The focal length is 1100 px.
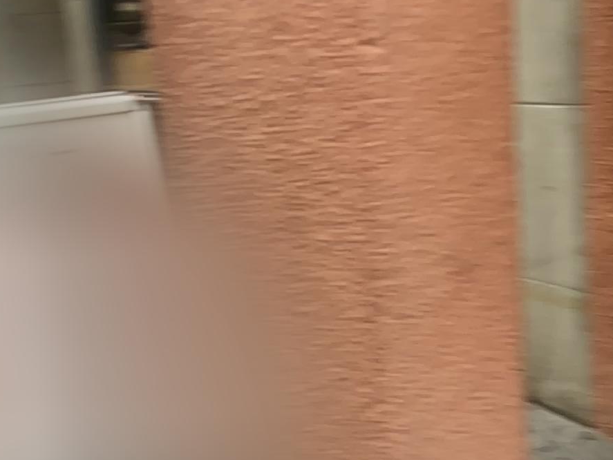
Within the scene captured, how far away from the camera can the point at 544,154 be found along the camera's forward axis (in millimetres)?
2948

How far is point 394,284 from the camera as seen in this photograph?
170 centimetres

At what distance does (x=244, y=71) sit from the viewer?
70.3 inches

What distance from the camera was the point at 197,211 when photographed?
2.01m

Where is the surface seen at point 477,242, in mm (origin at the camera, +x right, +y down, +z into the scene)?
(278, 21, 1806)

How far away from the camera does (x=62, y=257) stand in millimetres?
2077

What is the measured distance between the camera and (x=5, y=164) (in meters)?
2.04

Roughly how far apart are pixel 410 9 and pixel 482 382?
64 cm

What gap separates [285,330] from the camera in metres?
1.83

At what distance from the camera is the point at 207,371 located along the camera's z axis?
83.3 inches

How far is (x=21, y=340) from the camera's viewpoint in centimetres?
203

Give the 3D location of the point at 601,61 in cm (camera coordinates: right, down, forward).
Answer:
(72, -41, 271)

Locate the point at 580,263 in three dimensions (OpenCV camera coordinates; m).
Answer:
(0.72, 0.09, 2.89)
